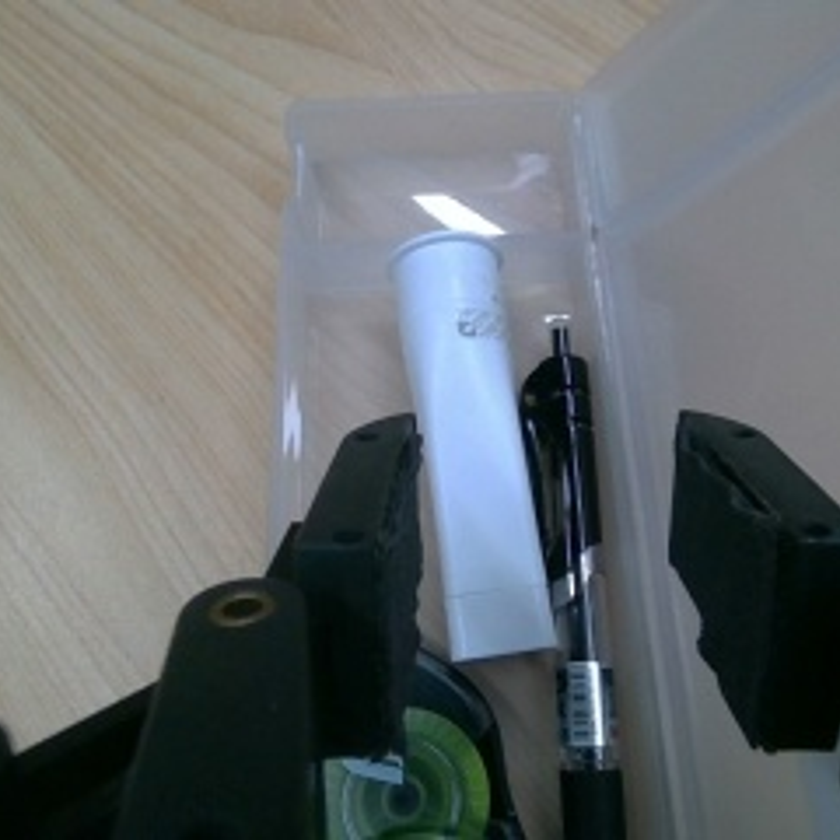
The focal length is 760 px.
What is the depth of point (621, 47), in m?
0.220
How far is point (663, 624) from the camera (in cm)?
16.2
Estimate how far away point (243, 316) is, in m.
0.187
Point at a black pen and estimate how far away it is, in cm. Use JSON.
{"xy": [554, 386], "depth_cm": 17.3}
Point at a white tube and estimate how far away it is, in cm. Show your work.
Pixel: (446, 264)
Edge pixels: (441, 237), (502, 652)
Size in the image = sqrt((502 - 441)^2 + (652 - 237)^2) = 419 px
True size ≈ 8.6 cm
Distance = focal length * true size / size in the image = 760 * 8.6 / 419 = 15.6 cm
